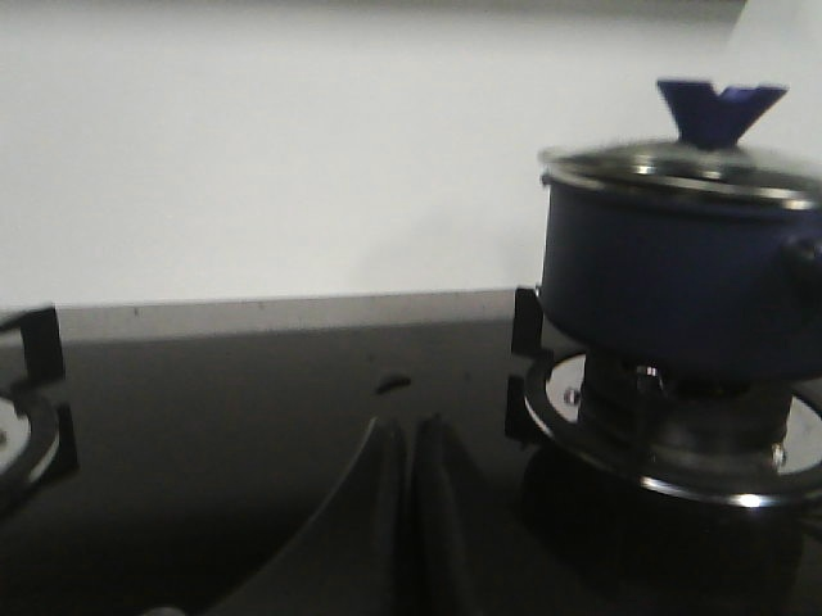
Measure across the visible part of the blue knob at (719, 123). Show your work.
Physical size ≈ 2.8 cm
Edge pixels: (718, 147), (722, 91)
Size in the image = √((722 − 718)² + (147 − 91)²) = 56 px
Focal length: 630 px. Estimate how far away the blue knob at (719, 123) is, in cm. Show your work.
Distance from the camera = focal length × physical size ÷ size in the image = 630 × 2.8 ÷ 56 = 31.5 cm
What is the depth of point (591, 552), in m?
0.271
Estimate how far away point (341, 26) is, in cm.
52.3
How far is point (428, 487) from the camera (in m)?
0.094
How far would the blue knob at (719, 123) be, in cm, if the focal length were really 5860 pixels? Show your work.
Distance from the camera = focal length × physical size ÷ size in the image = 5860 × 2.8 ÷ 56 = 293.0 cm
